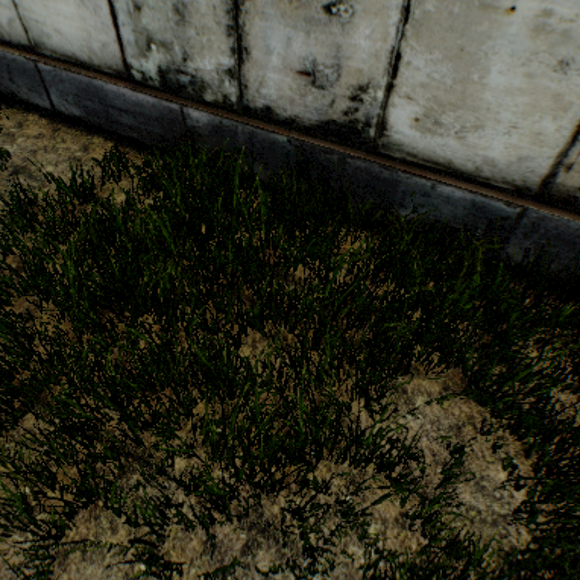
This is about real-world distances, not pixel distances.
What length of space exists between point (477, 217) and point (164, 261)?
257 cm

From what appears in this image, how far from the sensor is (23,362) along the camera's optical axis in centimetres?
362

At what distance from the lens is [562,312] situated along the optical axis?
3.93 metres

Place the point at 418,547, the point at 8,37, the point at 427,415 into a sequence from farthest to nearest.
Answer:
the point at 8,37
the point at 427,415
the point at 418,547

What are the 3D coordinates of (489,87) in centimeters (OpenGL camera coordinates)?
(126, 130, -330)

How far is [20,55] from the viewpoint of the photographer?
4.91 metres

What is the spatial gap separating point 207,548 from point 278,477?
25.7 inches

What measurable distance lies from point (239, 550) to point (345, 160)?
3.08 meters

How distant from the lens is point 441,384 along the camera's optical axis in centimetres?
383

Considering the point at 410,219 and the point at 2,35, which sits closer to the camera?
the point at 410,219

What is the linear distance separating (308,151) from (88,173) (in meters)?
2.15

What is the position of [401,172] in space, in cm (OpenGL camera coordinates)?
(87, 94, -403)

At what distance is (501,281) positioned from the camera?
156 inches

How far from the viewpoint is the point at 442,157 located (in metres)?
3.82

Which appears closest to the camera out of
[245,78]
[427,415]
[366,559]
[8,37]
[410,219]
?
[366,559]

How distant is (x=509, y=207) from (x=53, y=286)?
3.56 metres

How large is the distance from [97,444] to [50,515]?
643 millimetres

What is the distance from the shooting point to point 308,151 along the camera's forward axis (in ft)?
14.0

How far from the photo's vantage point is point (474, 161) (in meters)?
3.74

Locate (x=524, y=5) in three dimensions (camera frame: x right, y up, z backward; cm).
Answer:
(129, 159, -289)

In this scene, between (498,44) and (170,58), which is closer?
(498,44)

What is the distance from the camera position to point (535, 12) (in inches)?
114

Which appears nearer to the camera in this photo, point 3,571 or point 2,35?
point 3,571
